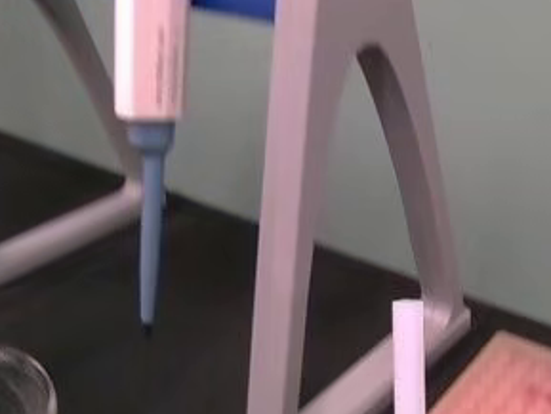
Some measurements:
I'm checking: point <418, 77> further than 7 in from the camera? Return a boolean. true
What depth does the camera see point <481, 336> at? That's 16.7 in.
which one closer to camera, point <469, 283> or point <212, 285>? Going with point <212, 285>.
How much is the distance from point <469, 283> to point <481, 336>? It comes to 15.9 in.
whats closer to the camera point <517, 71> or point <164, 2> Point <164, 2> is the nearer one.
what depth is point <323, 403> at Somewhere near 14.7 in.
